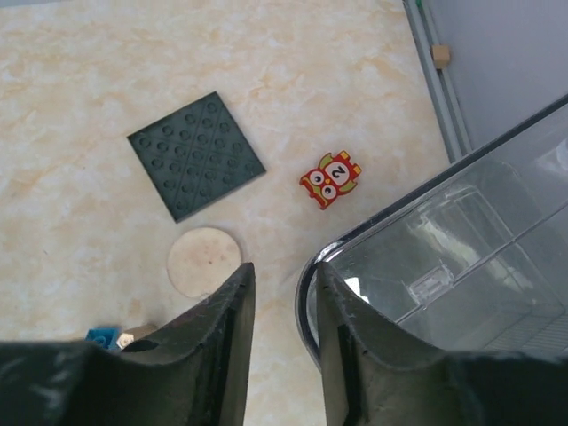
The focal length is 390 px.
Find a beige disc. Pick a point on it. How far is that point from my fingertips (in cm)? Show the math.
Where the fingertips would meet: at (284, 268), depth ≈ 14.9 cm
Beige disc: at (204, 259), depth ≈ 46.1 cm
Ahead = object depth − fingertip depth = 46.1 − 14.9 = 31.2 cm
Right of the fingertips ≈ -10.4 cm
Down from the fingertips ≈ 3.2 cm
Total distance = √(ahead² + right² + down²) = √(31.2² + (-10.4)² + 3.2²) = 33.0 cm
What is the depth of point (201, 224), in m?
0.475
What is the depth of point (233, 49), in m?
0.526
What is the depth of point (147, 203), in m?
0.474
